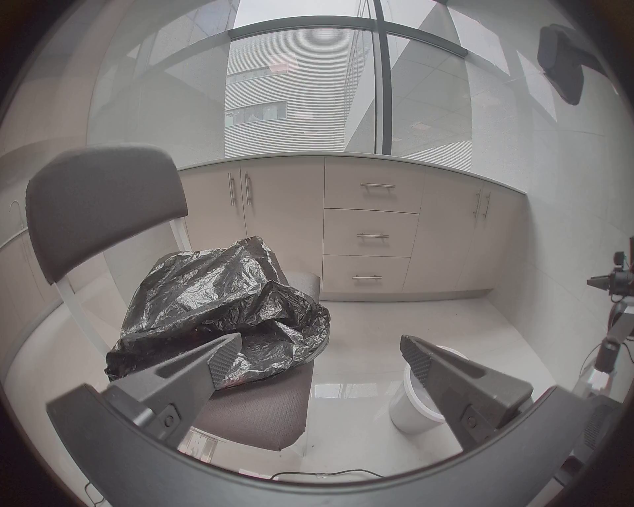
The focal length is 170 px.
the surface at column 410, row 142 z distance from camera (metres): 0.990
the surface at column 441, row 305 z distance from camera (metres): 0.921
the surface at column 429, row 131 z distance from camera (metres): 0.954
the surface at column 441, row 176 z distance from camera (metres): 0.630
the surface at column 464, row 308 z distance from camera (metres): 0.868
